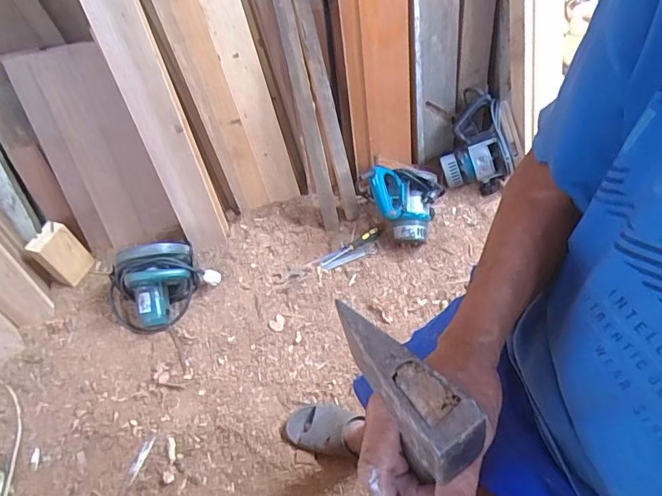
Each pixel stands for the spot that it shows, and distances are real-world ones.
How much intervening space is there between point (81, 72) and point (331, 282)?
32.03 inches

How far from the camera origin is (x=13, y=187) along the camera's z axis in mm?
1401

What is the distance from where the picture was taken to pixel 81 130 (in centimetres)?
125.3

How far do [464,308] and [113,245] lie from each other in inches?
52.94

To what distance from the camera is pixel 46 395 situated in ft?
4.103

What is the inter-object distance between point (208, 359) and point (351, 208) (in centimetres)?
60.6

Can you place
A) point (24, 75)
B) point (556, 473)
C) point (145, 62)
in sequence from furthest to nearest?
point (24, 75), point (145, 62), point (556, 473)

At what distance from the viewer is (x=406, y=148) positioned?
153.2 centimetres

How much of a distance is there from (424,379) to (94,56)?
121.4cm

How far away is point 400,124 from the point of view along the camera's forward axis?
4.868 feet

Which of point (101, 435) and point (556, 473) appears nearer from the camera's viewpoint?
point (556, 473)

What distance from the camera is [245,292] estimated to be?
53.71 inches

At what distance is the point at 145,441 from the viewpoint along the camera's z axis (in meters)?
1.182

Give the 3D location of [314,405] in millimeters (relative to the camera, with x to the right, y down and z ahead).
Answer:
(-39, 392, 1199)

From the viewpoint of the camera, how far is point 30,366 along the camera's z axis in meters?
1.284

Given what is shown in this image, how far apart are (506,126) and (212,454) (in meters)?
1.194

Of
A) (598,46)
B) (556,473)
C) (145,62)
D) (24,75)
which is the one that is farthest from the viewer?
(24,75)

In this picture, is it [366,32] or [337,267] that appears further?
[337,267]

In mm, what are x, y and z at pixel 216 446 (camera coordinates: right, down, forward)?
(-274, 477, 1168)

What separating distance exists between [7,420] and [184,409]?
1.446 ft

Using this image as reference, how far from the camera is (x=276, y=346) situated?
1.285 m

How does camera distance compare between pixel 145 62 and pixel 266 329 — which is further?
pixel 266 329

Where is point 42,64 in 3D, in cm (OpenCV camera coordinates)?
(-70.0, -44.8, 120.2)
